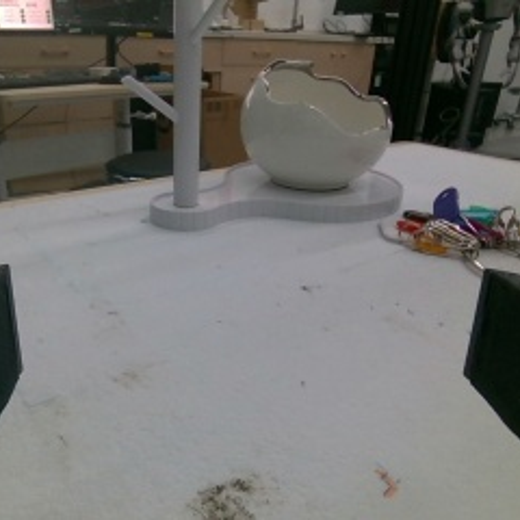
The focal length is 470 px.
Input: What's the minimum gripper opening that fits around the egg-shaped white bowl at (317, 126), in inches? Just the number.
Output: 4.9
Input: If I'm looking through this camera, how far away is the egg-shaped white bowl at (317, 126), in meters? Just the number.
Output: 0.376
